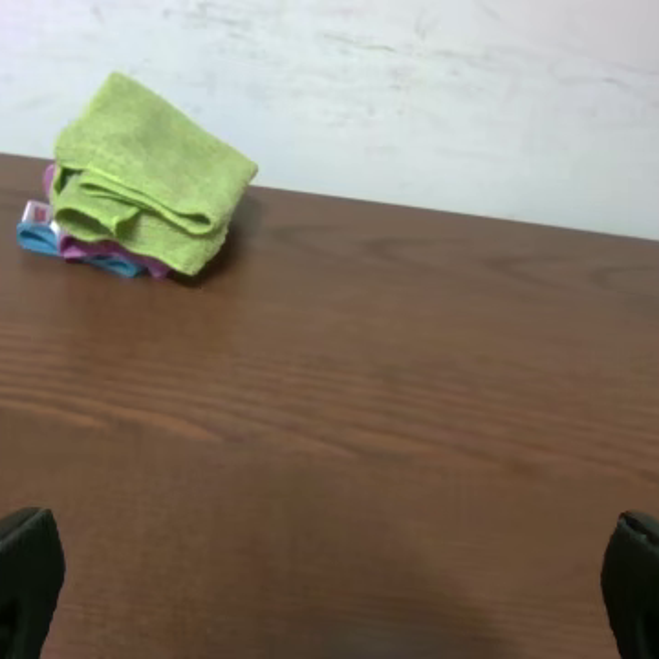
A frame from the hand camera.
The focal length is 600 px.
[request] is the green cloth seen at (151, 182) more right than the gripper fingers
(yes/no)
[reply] No
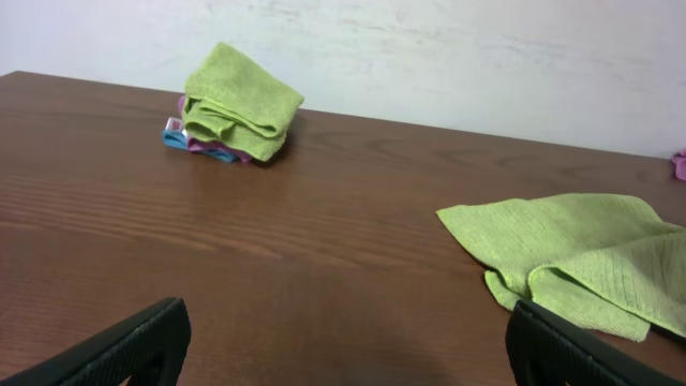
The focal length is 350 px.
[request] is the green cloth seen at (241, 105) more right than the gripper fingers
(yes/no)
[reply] No
